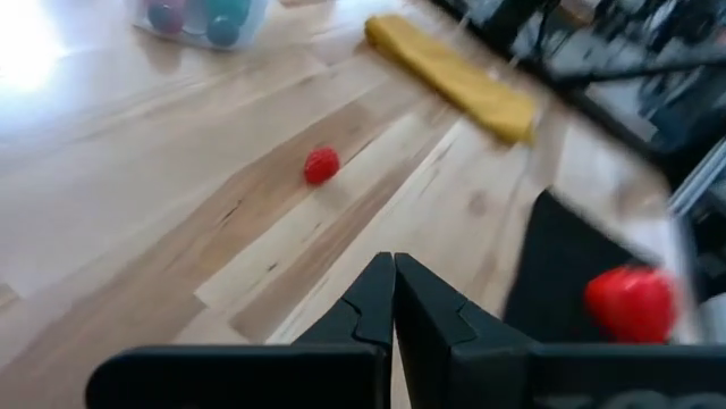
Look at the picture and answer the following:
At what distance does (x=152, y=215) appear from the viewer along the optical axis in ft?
0.654

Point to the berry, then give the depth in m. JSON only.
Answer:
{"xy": [321, 167], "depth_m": 0.256}

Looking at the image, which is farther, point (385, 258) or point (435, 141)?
point (435, 141)

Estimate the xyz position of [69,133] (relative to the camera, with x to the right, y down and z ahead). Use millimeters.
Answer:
(-168, -42, 207)

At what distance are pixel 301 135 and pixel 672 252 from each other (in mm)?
470

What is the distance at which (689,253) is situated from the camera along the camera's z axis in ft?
1.533

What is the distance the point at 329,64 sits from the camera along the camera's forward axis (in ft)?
1.221

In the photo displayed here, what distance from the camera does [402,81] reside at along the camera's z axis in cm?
41.5

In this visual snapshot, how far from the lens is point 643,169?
1.944 ft

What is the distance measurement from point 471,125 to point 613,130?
363 mm

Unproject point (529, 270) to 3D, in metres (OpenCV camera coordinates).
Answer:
(0.134, 0.051, 0.300)

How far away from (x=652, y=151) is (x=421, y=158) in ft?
1.681

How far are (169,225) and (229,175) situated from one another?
5.2 cm

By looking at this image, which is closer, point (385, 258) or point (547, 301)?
point (385, 258)

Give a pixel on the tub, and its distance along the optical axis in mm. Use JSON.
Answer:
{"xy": [204, 18], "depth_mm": 281}

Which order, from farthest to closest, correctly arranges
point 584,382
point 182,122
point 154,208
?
point 182,122 > point 154,208 > point 584,382

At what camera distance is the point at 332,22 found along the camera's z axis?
43.3 centimetres

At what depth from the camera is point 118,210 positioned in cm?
19.3

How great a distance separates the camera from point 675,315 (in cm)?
26.9
